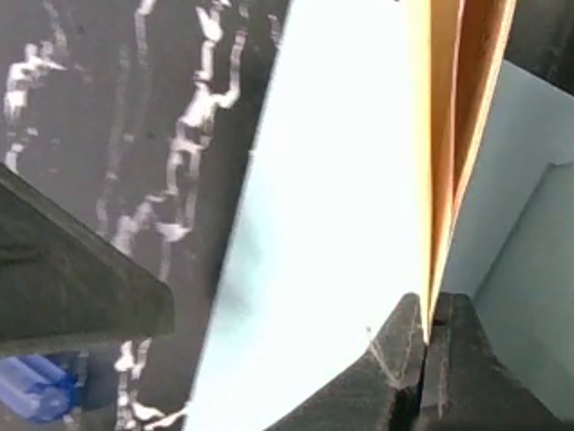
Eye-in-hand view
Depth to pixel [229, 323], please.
~260 millimeters

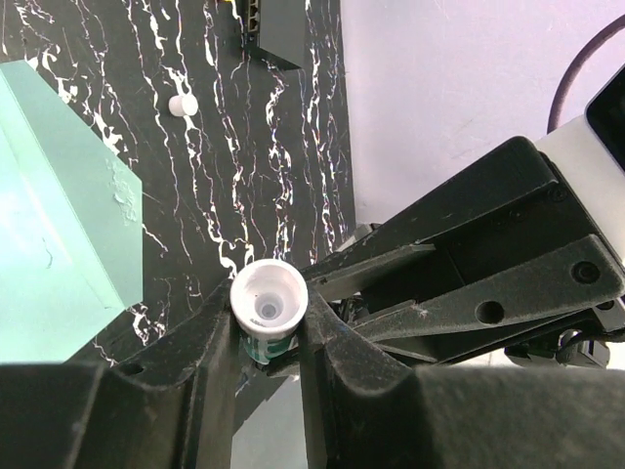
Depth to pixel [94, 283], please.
~345 millimeters

